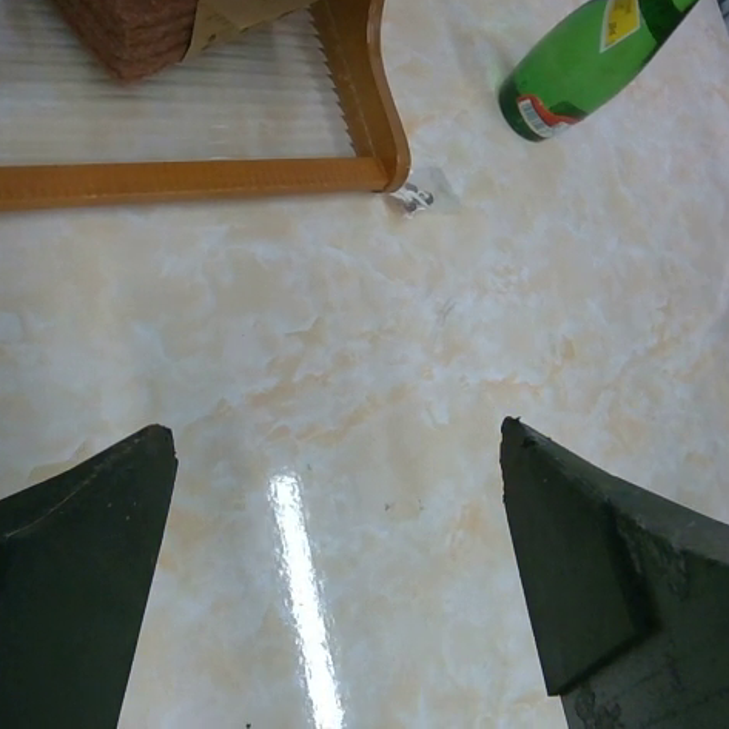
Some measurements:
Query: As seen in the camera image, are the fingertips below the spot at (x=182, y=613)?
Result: No.
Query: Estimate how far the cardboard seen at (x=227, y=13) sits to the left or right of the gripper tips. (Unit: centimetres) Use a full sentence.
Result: The TCP must translate sideways to align with the cardboard seen at (x=227, y=13), by 5.3 cm left.
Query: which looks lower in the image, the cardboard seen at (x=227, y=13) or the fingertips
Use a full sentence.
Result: The fingertips are lower in the image.
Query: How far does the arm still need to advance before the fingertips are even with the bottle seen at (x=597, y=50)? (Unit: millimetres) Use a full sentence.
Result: Along the tool axis, the bottle seen at (x=597, y=50) sits beyond the tool tip by 346 mm.
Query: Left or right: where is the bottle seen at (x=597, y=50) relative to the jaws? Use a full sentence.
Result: To bring the tool in line with the bottle seen at (x=597, y=50), nudge it right.
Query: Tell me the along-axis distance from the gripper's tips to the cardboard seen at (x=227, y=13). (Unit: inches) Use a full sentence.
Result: Counting only the direction the gripper points, the cardboard seen at (x=227, y=13) is ahead of the jaw tips by 9.2 in.
